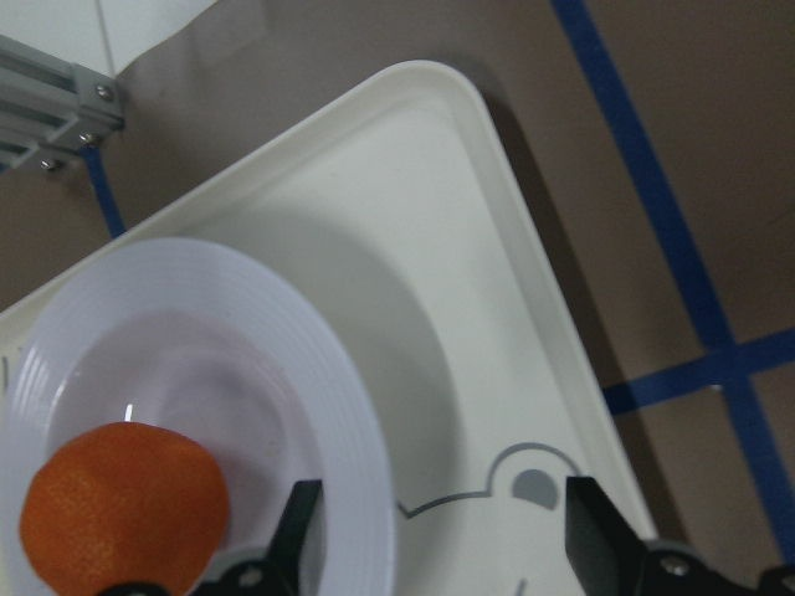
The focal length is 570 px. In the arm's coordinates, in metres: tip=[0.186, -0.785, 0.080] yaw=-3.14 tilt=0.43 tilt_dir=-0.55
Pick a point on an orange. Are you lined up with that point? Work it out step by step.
Orange: at (128, 503)
Spot straight below the gripper: (498, 468)
Offset right in the picture: about -0.124 m
Offset up in the picture: about -0.008 m
Picture right, in the arm's axes = (cos(yaw), sin(yaw)) = (cos(-3.14), sin(-3.14)) = (-1.000, -0.002)
Picture up, in the arm's axes = (-sin(yaw), cos(yaw)) = (0.002, -1.000)
Move = offset right * picture right + offset up * picture up = -0.124 * (-1.000, -0.002) + (-0.008) * (0.002, -1.000) = (0.124, 0.008) m
Goal = tip + move = (0.186, -0.785) + (0.124, 0.008) = (0.310, -0.777) m
Distance to move = sqrt(0.124^2 + 0.008^2) = 0.124 m
Lined up (within 0.02 m)? 0.124 >= 0.02, so no
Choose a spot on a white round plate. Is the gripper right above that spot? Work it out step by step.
White round plate: at (178, 334)
Spot straight below the gripper: (498, 468)
Offset right in the picture: about -0.136 m
Offset up in the picture: about 0.056 m
Picture right, in the arm's axes = (cos(yaw), sin(yaw)) = (cos(-3.14), sin(-3.14)) = (-1.000, -0.002)
Picture up, in the arm's axes = (-sin(yaw), cos(yaw)) = (0.002, -1.000)
Move = offset right * picture right + offset up * picture up = -0.136 * (-1.000, -0.002) + 0.056 * (0.002, -1.000) = (0.136, -0.056) m
Goal = tip + move = (0.186, -0.785) + (0.136, -0.056) = (0.322, -0.841) m
Distance to move = sqrt(0.136^2 + (-0.056)^2) = 0.147 m
Lined up (within 0.02 m)? 0.147 >= 0.02, so no
